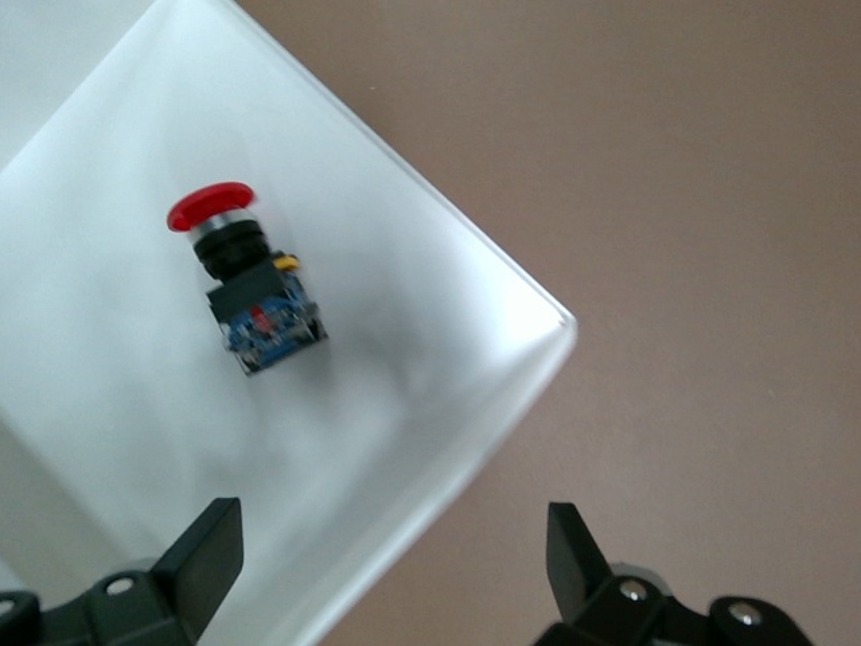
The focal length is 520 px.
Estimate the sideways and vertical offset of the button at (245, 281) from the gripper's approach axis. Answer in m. 0.067 to the left, 0.071 up
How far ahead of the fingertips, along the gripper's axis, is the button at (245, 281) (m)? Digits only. 0.063
